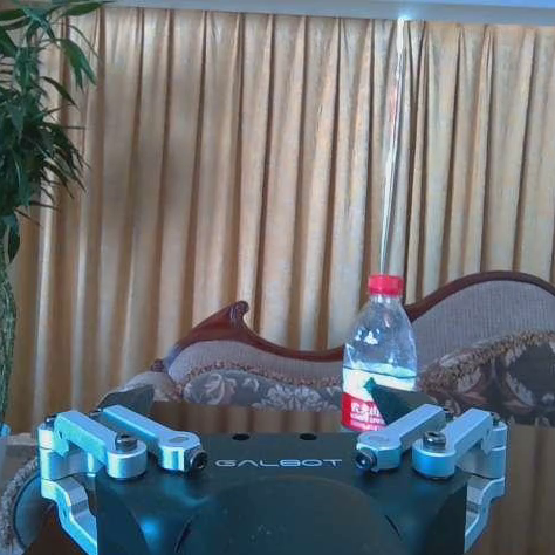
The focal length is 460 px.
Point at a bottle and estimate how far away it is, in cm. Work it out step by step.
Pixel: (381, 345)
Edges: (344, 352), (415, 354)
Span in the image = sqrt((415 - 344)^2 + (354 - 352)^2) = 71 px
Actual span ≈ 6.3 cm
Depth = focal length * actual span / span in the image = 460 * 6.3 / 71 = 40.8 cm
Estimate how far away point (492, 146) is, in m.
2.404
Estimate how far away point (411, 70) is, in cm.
237.6
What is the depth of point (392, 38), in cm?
235.4
